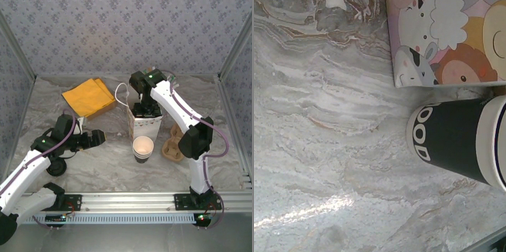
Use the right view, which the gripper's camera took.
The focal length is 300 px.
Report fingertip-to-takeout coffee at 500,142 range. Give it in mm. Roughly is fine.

About 166 mm

